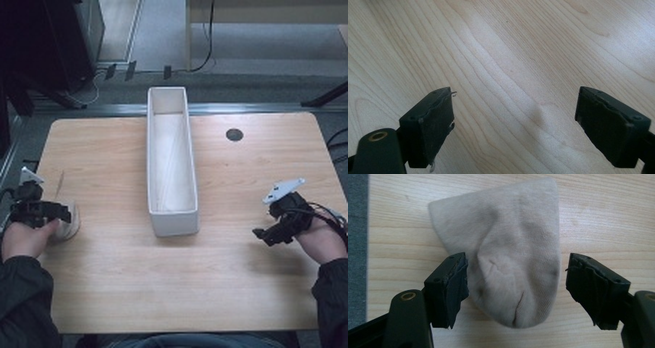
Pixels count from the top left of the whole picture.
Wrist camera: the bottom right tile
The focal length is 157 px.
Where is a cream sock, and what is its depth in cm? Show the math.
Position in the image: (507, 257)
Edges: (490, 189), (520, 328)
Apparent size = sqrt((520 - 490)^2 + (328 - 189)^2) = 142 px
Actual size ≈ 10.6 cm
Depth = focal length * actual size / apparent size = 157 * 10.6 / 142 = 11.7 cm
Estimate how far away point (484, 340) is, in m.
0.13
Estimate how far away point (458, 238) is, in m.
0.10
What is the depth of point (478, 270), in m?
0.11
